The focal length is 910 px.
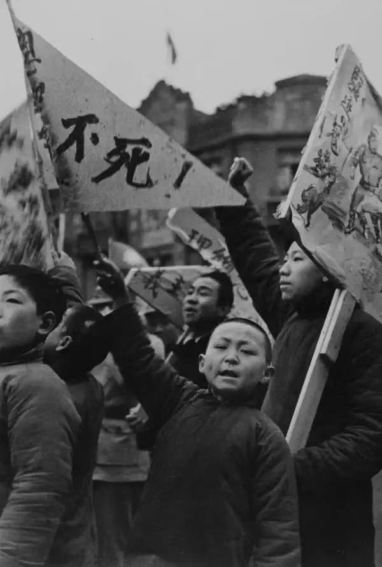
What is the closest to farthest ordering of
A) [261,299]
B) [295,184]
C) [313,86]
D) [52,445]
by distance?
[52,445] → [295,184] → [261,299] → [313,86]

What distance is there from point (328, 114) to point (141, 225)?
635 inches

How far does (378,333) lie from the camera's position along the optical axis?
10.0 feet

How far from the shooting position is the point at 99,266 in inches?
114

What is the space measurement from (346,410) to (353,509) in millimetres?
324

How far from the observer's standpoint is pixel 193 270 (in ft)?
18.9

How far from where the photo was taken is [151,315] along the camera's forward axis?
6488 mm

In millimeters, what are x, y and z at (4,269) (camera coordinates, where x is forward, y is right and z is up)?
(2709, -556, 42)

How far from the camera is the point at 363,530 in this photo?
9.83ft

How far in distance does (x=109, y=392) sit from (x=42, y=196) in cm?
176

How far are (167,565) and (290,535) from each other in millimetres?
352

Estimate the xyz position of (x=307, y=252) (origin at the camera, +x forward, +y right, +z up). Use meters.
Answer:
(2.89, 0.37, 0.10)

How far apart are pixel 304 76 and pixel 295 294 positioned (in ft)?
39.5

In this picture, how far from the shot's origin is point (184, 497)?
2.56 meters

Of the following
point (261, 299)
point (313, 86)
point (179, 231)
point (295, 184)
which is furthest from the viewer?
point (313, 86)

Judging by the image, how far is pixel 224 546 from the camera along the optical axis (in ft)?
8.25

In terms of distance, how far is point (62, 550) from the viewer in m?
2.65

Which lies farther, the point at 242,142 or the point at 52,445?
the point at 242,142

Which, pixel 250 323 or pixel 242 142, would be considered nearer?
pixel 250 323

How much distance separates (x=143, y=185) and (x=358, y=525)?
1341 millimetres

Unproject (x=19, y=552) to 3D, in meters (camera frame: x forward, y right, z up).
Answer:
(2.32, -0.44, -0.69)

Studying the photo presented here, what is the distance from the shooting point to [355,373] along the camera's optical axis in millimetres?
2992

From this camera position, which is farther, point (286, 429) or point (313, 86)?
point (313, 86)
